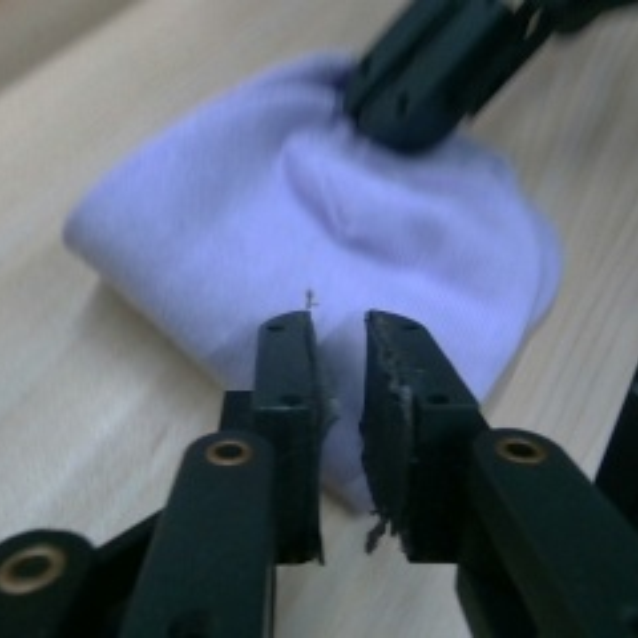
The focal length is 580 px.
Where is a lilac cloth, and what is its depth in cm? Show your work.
Position in the image: (259, 208)
Endpoints: (191, 115), (488, 393)
Size in pixels = sqrt((488 - 191)**2 + (393 - 115)**2) = 407 px
True size ~ 7.6 cm
Distance = focal length * true size / size in pixels = 580 * 7.6 / 407 = 10.8 cm
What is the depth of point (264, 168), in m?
0.12
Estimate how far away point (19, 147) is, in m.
0.15
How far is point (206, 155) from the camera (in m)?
0.11
